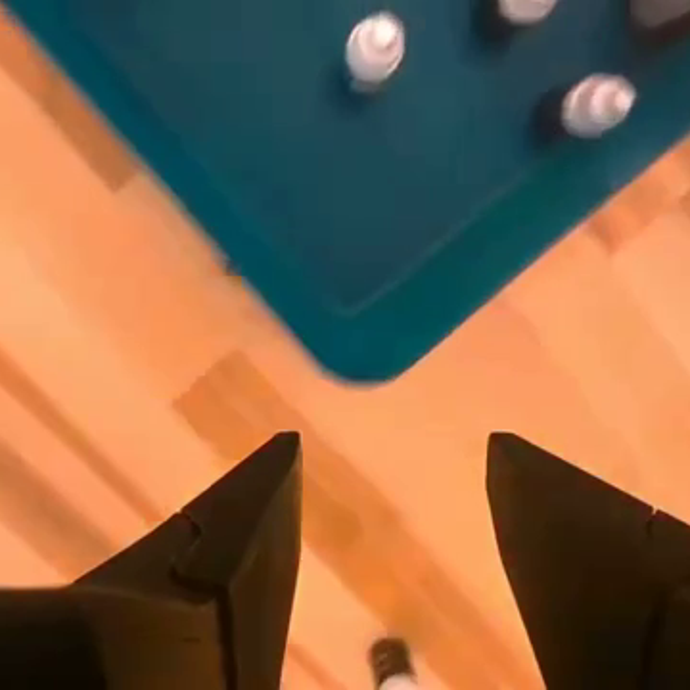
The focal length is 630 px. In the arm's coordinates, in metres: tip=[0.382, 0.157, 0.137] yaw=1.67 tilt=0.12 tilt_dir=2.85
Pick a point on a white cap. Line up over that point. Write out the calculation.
White cap: pixel (378, 35)
Spot straight below the gripper: (345, 302)
Error right in the image ≈ 0.008 m
Error up in the image ≈ 0.091 m
Image right, in the arm's axes = (cos(yaw), sin(yaw)) = (cos(1.67), sin(1.67)) = (-0.099, 0.995)
Image up, in the arm's axes = (-sin(yaw), cos(yaw)) = (-0.995, -0.099)
Move = error right × image right + error up × image up = 0.008 × (-0.099, 0.995) + 0.091 × (-0.995, -0.099) = (-0.091, -0.001) m
Goal = tip + move = (0.382, 0.157) + (-0.091, -0.001) = (0.291, 0.156) m
Length of the move = √((-0.091)² + (-0.001)²) = 0.091 m
Lined up to begin with (within 0.02 m)? 0.091 ≥ 0.02, so no
